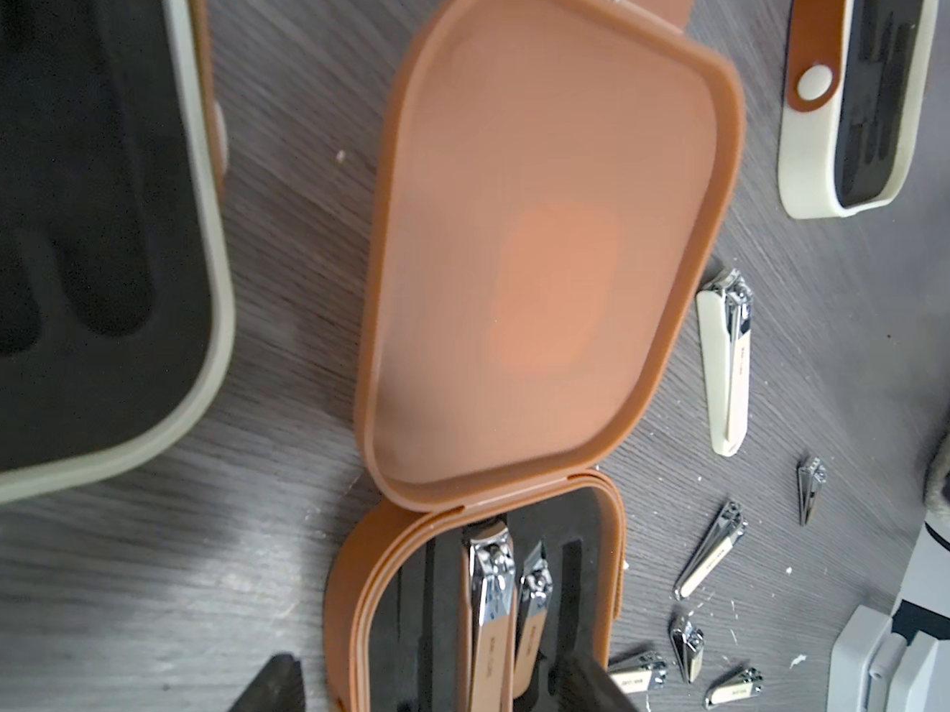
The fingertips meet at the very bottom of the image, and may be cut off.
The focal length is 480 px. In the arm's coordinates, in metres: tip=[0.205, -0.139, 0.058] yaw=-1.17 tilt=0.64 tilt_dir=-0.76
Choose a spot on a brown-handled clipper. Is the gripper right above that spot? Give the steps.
Brown-handled clipper: pixel (489, 549)
Going straight down, the gripper lands at: (355, 611)
Gap right in the image ≈ 0.042 m
Gap up in the image ≈ 0.003 m
Image right, in the arm's axes = (cos(yaw), sin(yaw)) = (cos(-1.17), sin(-1.17)) = (0.390, -0.921)
Image up, in the arm's axes = (-sin(yaw), cos(yaw)) = (0.921, 0.390)
Move = gap right * image right + gap up * image up = 0.042 * (0.390, -0.921) + 0.003 * (0.921, 0.390) = (0.019, -0.038) m
New position = tip + move = (0.205, -0.139) + (0.019, -0.038) = (0.224, -0.177) m
Length of the move = sqrt(0.019^2 + (-0.038)^2) = 0.042 m
Lined up (within 0.02 m)? 0.042 >= 0.02, so no
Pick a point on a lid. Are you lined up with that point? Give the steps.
Lid: pixel (565, 122)
Going straight down, the gripper lands at: (355, 611)
Gap right in the image ≈ 0.042 m
Gap up in the image ≈ 0.103 m
Image right, in the arm's axes = (cos(yaw), sin(yaw)) = (cos(-1.17), sin(-1.17)) = (0.390, -0.921)
Image up, in the arm's axes = (-sin(yaw), cos(yaw)) = (0.921, 0.390)
Move = gap right * image right + gap up * image up = 0.042 * (0.390, -0.921) + 0.103 * (0.921, 0.390) = (0.111, 0.001) m
New position = tip + move = (0.205, -0.139) + (0.111, 0.001) = (0.316, -0.138) m
Length of the move = sqrt(0.111^2 + 0.001^2) = 0.111 m
Lined up (within 0.02 m)? 0.111 >= 0.02, so no
